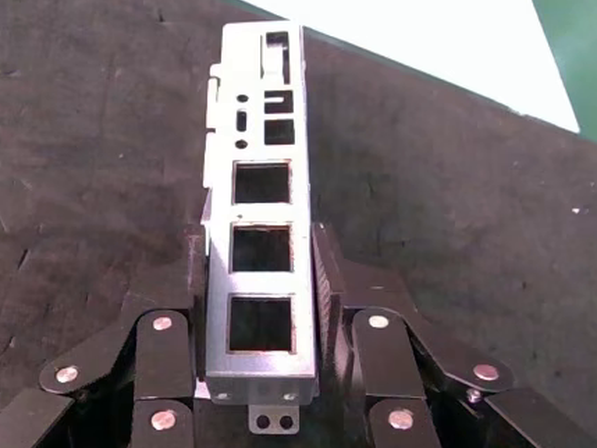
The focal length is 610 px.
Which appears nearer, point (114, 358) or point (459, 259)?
point (114, 358)

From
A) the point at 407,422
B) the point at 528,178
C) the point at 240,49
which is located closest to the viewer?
the point at 407,422

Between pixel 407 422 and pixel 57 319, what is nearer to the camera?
pixel 407 422

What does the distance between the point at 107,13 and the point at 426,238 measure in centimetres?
15.8

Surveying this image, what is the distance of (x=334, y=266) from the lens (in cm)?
14.4

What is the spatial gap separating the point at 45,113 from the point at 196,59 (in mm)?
70

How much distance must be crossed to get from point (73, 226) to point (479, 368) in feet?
0.420

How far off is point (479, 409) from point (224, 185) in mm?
92

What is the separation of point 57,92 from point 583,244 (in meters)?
0.255

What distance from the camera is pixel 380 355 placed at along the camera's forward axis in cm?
11.1

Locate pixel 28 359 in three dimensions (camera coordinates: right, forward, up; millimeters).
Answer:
(-74, 158, -37)

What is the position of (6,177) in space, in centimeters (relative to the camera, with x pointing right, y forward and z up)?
(-9.1, 17.9, 1.5)

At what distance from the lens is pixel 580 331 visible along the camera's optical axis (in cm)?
28.8

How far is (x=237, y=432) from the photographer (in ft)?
0.606

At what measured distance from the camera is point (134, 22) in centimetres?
23.4

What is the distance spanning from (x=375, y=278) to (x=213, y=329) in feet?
0.131

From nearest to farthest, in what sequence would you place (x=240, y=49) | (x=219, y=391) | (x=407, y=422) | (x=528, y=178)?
(x=407, y=422), (x=219, y=391), (x=240, y=49), (x=528, y=178)

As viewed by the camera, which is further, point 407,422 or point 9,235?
point 9,235

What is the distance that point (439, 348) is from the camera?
117 millimetres

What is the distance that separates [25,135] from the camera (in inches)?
7.44

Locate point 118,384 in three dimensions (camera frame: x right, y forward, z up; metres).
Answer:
(-0.032, 0.104, -0.029)

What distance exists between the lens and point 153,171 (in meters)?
0.208

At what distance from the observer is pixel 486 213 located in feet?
0.951
